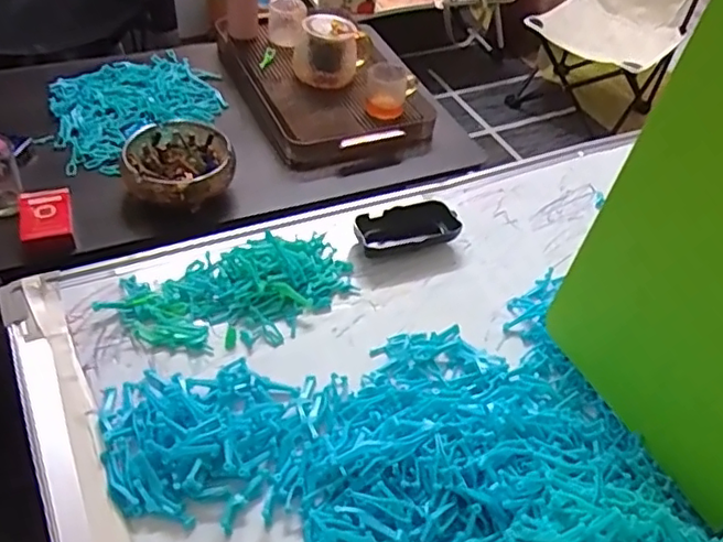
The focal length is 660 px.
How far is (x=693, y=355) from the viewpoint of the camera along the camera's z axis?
529mm

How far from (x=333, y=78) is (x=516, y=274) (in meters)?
0.511

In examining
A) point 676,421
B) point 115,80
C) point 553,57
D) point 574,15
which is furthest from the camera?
point 553,57

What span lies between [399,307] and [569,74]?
1.625 metres

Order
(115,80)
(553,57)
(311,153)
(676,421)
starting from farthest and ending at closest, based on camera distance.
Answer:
(553,57), (115,80), (311,153), (676,421)

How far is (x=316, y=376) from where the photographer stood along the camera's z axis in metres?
0.545

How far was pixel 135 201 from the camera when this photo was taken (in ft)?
2.724

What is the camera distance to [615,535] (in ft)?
1.362

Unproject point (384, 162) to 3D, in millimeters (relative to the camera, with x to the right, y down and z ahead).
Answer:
(34, -162, 980)

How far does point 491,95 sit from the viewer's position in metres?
1.923

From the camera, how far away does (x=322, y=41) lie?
0.985 metres

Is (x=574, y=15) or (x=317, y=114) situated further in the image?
(x=574, y=15)

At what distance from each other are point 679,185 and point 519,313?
21.0cm

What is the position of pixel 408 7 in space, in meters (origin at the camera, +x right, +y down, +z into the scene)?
(0.119, -0.670, 1.667)

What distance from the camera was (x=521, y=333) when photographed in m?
0.614

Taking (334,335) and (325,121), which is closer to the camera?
(334,335)

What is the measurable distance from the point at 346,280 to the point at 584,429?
247 mm

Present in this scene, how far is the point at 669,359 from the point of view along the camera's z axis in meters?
0.536

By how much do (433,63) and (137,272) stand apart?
5.011 ft

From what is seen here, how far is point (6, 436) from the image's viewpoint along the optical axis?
100.9cm

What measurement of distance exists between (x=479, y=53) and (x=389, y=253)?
1.492 metres

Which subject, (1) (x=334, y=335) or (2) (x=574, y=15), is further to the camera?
(2) (x=574, y=15)

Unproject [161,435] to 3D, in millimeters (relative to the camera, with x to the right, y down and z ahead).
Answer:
(-147, 121, 482)
